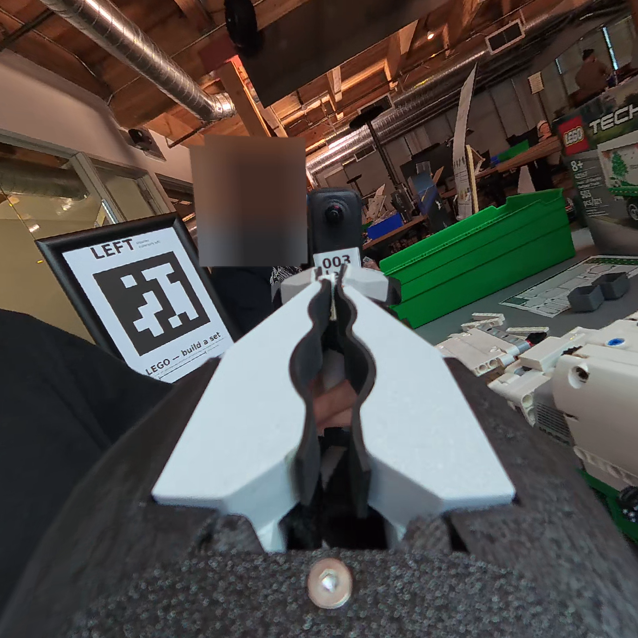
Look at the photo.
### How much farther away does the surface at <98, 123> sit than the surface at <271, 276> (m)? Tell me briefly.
Roughly 2.49 m farther from the camera.

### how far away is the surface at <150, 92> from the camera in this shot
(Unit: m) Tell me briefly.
Roughly 3.82 m from the viewpoint.

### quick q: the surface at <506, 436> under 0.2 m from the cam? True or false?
true

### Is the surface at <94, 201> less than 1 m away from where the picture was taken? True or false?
false

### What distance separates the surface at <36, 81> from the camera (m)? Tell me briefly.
I'd estimate 2.99 m.

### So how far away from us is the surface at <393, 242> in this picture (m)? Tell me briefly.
It's about 3.13 m away.

